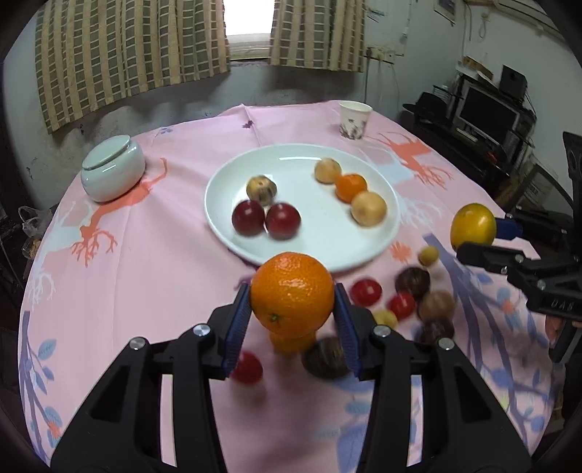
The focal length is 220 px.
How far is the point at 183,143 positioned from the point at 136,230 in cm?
24.0

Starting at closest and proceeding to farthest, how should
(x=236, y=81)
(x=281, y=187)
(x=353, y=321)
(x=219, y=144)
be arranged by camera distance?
1. (x=353, y=321)
2. (x=281, y=187)
3. (x=219, y=144)
4. (x=236, y=81)

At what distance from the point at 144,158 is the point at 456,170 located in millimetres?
664

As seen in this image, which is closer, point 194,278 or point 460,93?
point 194,278

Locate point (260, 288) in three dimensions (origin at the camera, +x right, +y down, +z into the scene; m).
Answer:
(-0.015, 0.028, 0.104)

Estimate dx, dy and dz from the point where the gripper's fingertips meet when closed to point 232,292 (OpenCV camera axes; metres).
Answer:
(-0.058, 0.027, 0.082)

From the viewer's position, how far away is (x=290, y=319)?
3.89 inches

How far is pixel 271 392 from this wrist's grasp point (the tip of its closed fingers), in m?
0.10

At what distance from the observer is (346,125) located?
1.380ft

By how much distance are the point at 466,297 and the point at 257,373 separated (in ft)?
0.83

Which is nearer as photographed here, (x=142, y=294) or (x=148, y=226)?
(x=142, y=294)

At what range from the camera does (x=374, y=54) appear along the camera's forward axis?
860 millimetres

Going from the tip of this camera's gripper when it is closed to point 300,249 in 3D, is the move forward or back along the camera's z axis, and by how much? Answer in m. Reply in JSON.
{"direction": "forward", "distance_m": 0.115}

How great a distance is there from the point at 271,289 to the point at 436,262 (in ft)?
0.80

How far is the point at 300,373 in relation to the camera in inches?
6.38

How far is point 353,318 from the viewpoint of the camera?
0.09 m

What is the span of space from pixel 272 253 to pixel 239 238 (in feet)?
0.14

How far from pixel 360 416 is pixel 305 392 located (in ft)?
0.18

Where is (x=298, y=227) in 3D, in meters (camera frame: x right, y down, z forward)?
(0.009, -0.004, 0.244)

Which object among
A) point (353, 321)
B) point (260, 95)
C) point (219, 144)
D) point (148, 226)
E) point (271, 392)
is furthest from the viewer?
point (260, 95)

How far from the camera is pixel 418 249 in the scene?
0.26m

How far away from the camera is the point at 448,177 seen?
36.3 cm

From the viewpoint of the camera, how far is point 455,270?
0.767ft

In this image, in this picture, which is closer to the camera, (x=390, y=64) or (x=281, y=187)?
(x=281, y=187)

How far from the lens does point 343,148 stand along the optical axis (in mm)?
421

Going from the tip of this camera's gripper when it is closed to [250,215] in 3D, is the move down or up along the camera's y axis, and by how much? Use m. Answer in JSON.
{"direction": "up", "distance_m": 0.051}

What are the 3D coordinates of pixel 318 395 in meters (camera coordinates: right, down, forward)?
(0.023, 0.137, 0.148)
